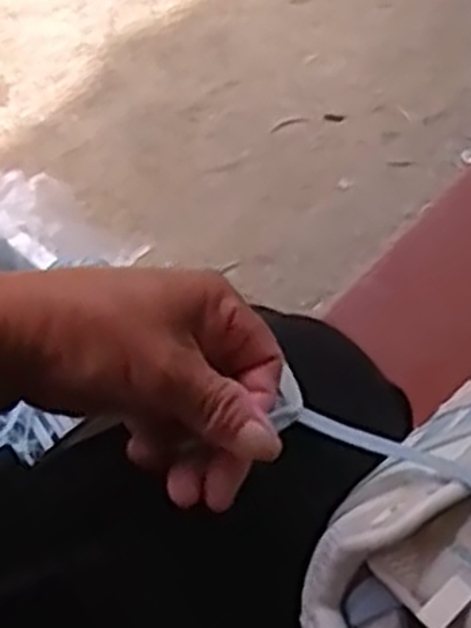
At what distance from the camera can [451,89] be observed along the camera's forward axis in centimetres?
107.6

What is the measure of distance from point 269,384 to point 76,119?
817 mm

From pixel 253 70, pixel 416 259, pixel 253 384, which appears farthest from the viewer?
pixel 253 70

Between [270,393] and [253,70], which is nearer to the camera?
[270,393]

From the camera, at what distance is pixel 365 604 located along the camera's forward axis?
40.8cm

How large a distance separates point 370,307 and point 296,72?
348 mm

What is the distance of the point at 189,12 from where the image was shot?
1215 mm

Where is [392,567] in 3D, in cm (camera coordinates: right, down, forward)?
(6.3, 10.0, 39.7)

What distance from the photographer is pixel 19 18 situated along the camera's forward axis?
124.8 centimetres

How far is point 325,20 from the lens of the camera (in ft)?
3.846

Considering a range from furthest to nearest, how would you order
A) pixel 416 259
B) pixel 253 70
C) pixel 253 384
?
pixel 253 70 > pixel 416 259 > pixel 253 384

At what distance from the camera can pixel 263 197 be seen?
1.040 meters

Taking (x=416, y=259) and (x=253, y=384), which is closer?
(x=253, y=384)

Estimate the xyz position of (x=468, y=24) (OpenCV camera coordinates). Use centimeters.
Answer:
(28.8, -35.4, 112.3)

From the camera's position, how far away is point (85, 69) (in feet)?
3.922

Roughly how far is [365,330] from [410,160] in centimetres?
22.5

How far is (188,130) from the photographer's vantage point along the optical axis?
112.0 centimetres

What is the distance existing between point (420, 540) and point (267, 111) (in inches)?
30.84

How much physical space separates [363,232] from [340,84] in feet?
0.736

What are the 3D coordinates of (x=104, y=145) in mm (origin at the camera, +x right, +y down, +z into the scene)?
(-156, -201, 1118)

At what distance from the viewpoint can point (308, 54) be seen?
114.3cm

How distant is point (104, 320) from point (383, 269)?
627 millimetres
